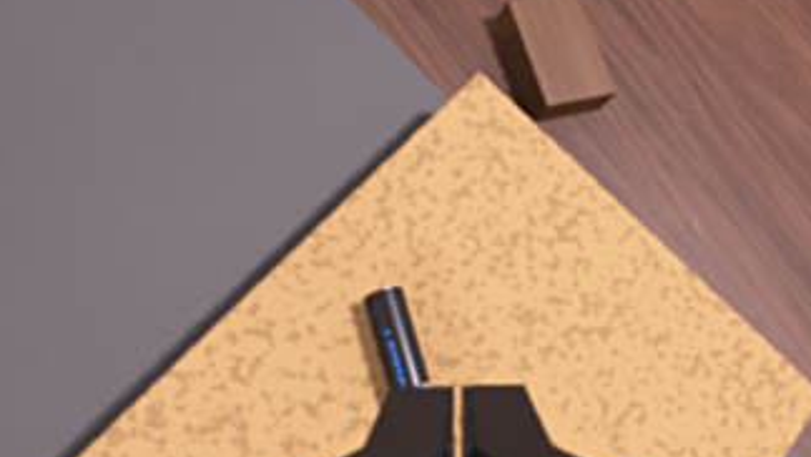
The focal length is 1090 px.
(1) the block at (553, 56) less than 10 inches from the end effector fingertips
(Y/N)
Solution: Y
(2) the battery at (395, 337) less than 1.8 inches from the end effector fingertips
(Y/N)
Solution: N
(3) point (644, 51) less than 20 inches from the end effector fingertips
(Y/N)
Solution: Y
